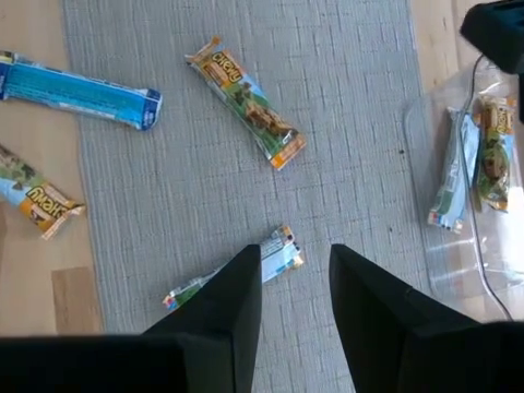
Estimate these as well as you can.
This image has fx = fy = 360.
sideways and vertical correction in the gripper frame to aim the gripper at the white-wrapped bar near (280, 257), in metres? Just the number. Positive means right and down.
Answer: [0.006, 0.115]
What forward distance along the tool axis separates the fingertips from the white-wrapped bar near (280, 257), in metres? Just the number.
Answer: 0.198
